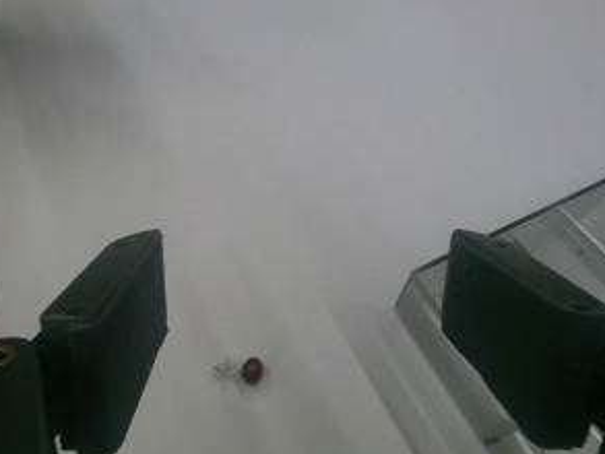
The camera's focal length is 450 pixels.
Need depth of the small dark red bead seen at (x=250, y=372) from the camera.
187 mm.

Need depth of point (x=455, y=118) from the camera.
284 mm.

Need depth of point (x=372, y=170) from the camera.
258 mm.

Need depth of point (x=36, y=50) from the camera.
294 mm.

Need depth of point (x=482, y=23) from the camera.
339 mm.

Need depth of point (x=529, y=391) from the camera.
79 mm.

